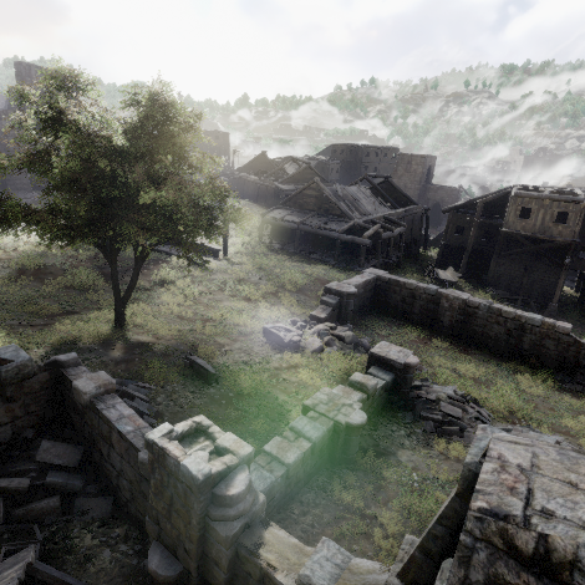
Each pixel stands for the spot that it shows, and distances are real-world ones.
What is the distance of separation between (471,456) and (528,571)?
116 cm

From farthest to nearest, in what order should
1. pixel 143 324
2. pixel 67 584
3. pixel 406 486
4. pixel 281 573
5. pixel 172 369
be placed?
pixel 143 324
pixel 172 369
pixel 406 486
pixel 67 584
pixel 281 573

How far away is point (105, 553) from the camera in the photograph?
302 inches

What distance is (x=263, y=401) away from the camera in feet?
45.4

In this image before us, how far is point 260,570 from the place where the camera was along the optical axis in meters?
6.22

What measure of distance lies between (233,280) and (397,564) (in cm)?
2038

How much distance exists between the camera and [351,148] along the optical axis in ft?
253

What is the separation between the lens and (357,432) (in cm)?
1141

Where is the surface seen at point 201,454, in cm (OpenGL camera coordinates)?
(-155, -270, -672)

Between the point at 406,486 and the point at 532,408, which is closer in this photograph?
the point at 406,486

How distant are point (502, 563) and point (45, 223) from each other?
14260 millimetres

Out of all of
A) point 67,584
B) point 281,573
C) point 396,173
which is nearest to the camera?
point 281,573

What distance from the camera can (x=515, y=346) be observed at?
2222 cm

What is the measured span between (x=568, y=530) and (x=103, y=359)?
539 inches

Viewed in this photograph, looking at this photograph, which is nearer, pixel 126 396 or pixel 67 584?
pixel 67 584

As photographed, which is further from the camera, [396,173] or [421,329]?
[396,173]

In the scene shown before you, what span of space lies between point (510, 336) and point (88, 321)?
68.2ft

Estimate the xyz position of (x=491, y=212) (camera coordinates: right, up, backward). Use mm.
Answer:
(19966, 8252, -41681)

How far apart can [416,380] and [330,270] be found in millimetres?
14794

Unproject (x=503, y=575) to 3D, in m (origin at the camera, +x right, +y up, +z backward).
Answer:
(1.46, -1.97, -3.03)

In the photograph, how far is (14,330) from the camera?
14.4 metres

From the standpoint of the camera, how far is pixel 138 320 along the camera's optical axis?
17.1 m

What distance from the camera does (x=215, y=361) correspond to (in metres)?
15.4
